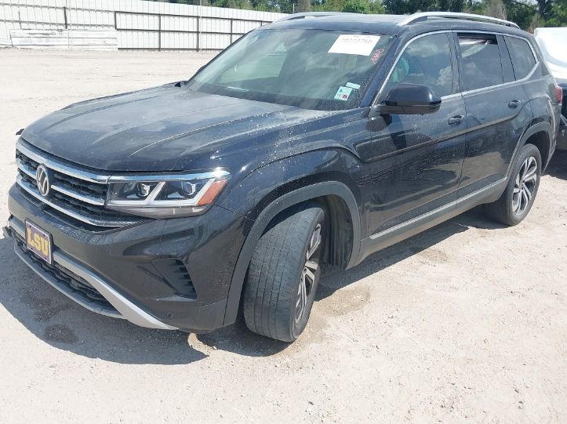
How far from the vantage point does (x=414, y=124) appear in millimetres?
3882

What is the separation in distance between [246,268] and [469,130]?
2345mm

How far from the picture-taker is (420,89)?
11.6 ft

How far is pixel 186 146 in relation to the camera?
9.56 ft

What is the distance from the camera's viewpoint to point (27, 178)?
3.50m

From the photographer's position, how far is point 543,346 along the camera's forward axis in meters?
3.63

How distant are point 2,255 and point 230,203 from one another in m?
2.38

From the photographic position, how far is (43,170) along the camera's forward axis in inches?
125

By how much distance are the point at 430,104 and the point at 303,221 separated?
1105 mm

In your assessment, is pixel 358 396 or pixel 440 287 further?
pixel 440 287

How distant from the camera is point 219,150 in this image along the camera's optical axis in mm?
2885

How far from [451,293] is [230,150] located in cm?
223

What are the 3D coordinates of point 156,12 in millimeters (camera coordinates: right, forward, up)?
(-6737, 29721, 10600)

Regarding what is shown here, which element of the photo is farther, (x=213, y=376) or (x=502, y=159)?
(x=502, y=159)

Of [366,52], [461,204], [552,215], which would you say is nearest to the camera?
[366,52]

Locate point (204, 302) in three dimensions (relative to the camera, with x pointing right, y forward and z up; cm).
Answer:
(-40, 289, -46)

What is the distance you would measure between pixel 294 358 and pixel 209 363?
49 centimetres

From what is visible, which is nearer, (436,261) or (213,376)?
(213,376)

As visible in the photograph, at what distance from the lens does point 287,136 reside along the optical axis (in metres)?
3.15

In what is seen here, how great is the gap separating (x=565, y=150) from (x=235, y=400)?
6.99m

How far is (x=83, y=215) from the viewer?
296cm

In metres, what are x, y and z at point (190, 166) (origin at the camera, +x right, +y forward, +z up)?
(-0.46, 2.80, 0.23)

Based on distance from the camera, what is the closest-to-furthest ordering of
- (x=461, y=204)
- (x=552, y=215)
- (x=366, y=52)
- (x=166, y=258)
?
(x=166, y=258) → (x=366, y=52) → (x=461, y=204) → (x=552, y=215)
